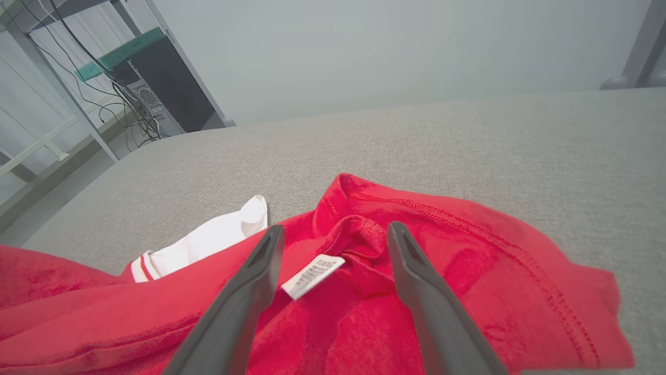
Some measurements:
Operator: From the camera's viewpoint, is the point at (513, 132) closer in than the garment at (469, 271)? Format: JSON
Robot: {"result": false}
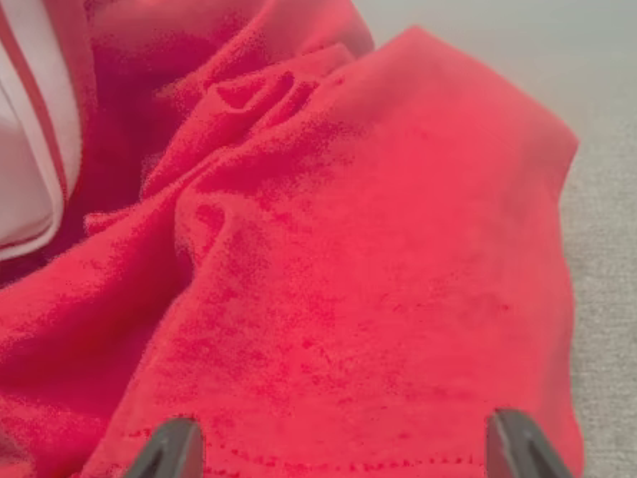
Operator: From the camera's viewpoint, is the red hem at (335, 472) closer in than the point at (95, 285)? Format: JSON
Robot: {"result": true}
